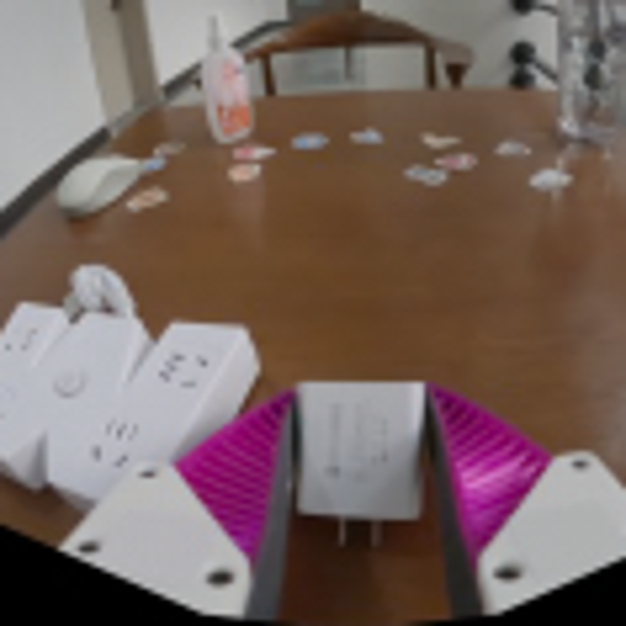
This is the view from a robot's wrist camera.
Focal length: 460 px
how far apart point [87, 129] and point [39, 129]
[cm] 50.6 cm.
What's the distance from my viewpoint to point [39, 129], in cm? 220.4 cm.
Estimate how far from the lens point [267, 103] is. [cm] 61.7 cm.
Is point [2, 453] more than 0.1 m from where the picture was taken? Yes.
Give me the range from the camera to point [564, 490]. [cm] 8.7 cm.
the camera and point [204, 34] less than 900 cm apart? Yes.
